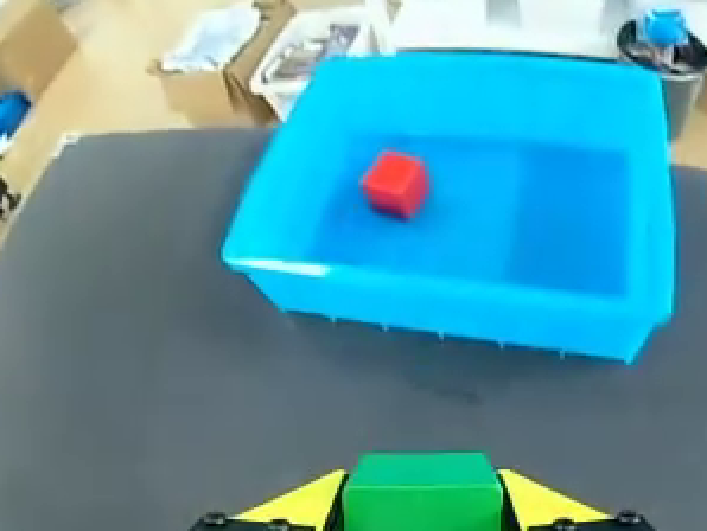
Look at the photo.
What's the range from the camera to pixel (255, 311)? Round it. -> ~13 inches
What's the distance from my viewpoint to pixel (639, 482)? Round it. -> ~8 inches
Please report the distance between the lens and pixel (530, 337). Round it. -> ~10 inches
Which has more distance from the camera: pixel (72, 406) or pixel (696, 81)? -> pixel (696, 81)
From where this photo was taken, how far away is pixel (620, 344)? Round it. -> ~9 inches
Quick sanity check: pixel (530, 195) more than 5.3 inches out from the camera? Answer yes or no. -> yes
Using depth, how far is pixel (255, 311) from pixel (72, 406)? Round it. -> ~7 inches
